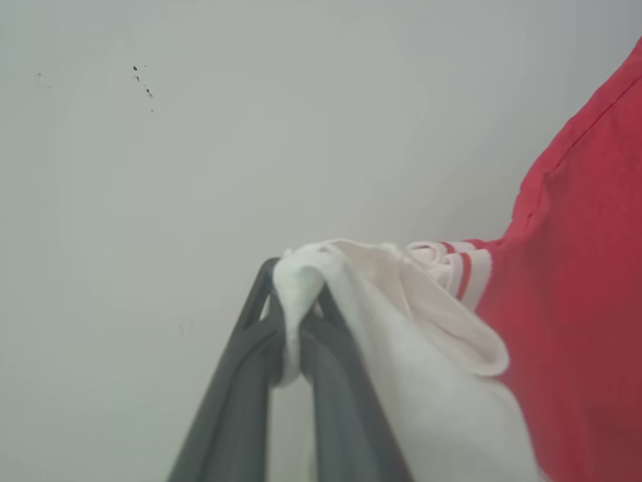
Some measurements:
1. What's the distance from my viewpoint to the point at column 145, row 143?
36.1 centimetres
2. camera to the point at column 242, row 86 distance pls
37.8 centimetres
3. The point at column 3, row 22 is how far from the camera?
33.5 centimetres
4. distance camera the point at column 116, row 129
35.5 centimetres
